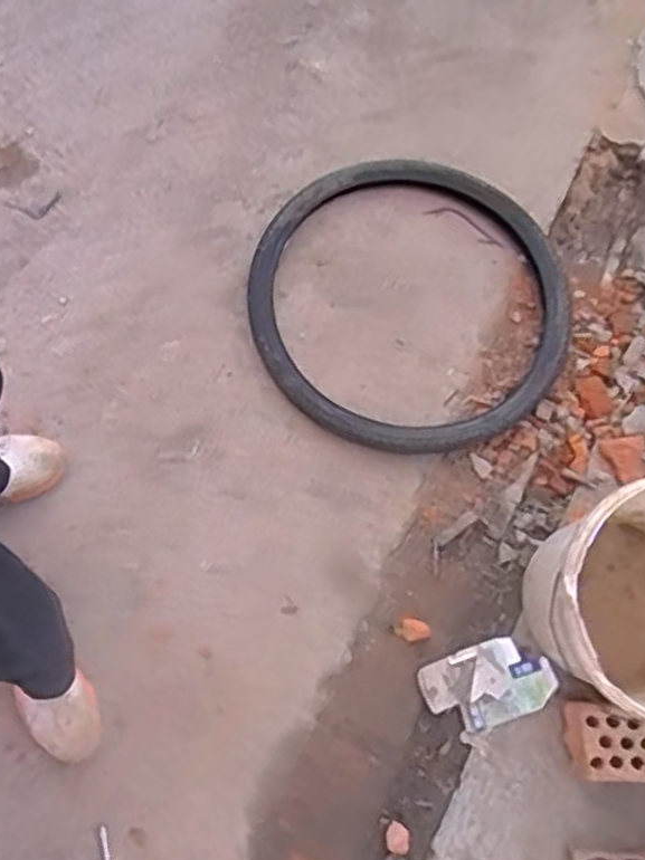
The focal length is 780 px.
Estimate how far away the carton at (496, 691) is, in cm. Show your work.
Edge pixels: (427, 709), (548, 661)
True size ≈ 21.8 cm
Size in the image = √((548 − 427)² + (709 − 661)²) = 130 px
Distance from the camera = focal length × true size ÷ size in the image = 780 × 21.8 ÷ 130 = 130.8 cm
